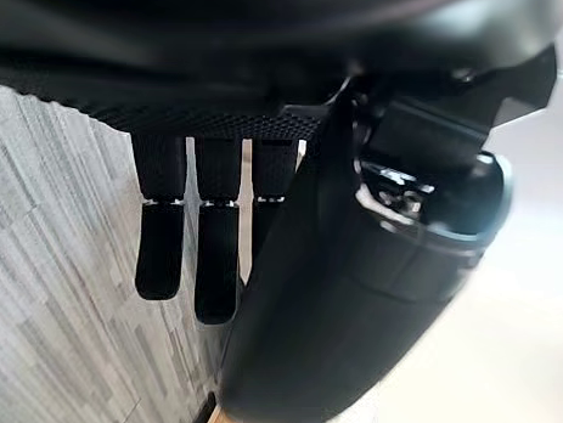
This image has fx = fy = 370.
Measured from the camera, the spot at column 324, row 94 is 6.8 cm away.
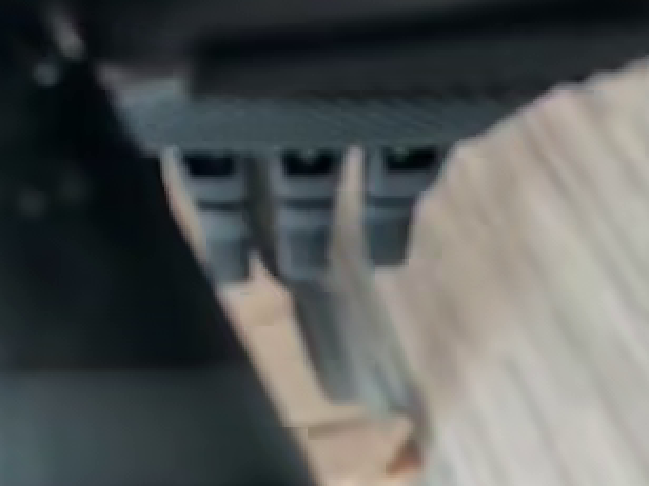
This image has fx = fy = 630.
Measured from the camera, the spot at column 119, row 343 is 6.6 cm away.
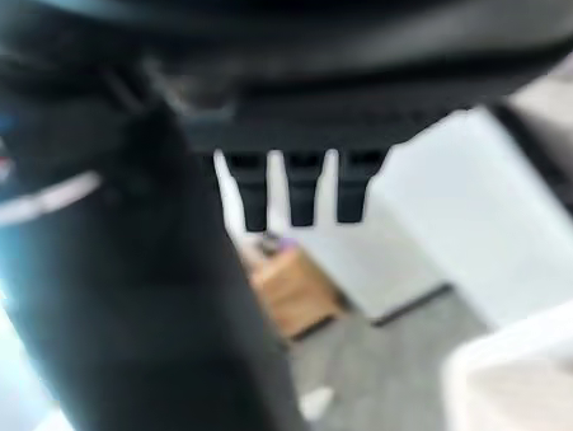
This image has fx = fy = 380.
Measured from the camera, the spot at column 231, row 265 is 7.5 cm away.
